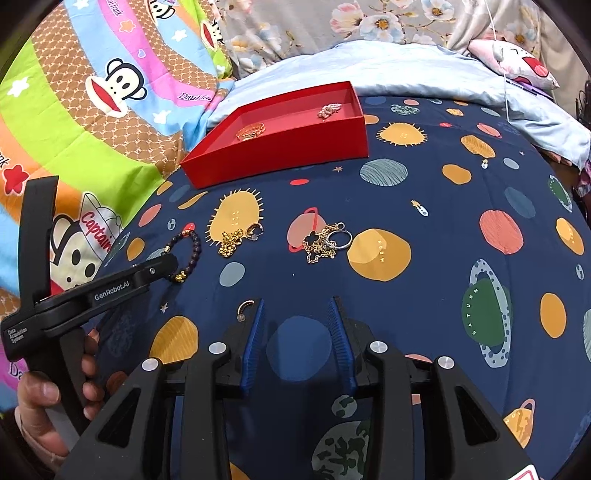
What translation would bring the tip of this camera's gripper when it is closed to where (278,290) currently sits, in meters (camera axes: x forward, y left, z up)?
(0.035, 0.014, 0.006)

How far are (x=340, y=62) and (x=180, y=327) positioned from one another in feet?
3.080

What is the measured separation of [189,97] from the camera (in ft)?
1.755

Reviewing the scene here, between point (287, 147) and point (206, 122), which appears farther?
point (206, 122)

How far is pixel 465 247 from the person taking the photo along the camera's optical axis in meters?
0.137

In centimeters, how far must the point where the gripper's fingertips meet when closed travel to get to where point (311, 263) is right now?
5.0

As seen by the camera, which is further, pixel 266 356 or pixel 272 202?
pixel 272 202

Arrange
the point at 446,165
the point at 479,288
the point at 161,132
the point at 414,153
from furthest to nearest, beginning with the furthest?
the point at 161,132, the point at 414,153, the point at 446,165, the point at 479,288

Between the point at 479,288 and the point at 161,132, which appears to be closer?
the point at 479,288

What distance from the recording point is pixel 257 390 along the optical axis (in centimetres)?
12.1

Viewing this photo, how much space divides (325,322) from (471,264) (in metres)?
0.112

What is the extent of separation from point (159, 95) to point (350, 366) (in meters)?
0.775

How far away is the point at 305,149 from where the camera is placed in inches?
9.30

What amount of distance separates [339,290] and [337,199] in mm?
91

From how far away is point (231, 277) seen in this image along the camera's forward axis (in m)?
0.183

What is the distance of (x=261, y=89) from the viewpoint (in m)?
0.527

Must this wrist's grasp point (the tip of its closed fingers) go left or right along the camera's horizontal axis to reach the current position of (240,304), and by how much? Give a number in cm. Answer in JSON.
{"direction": "left", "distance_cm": 4.3}

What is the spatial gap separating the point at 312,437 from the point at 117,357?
0.199 metres

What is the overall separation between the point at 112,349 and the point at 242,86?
0.929m

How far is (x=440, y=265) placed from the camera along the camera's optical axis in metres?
0.137

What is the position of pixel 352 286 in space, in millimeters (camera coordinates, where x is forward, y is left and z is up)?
(150, -37, -25)

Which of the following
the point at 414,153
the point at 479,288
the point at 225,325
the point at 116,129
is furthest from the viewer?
the point at 116,129

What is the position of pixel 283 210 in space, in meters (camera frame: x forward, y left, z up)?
(0.213, 0.013, 0.036)

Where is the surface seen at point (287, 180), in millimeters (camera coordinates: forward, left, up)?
(240, 10, 74)

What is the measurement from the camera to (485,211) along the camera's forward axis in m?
0.149

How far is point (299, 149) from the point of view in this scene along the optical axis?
0.778 ft

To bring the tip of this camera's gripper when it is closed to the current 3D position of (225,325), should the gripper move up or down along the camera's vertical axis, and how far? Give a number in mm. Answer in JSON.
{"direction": "down", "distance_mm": 20}
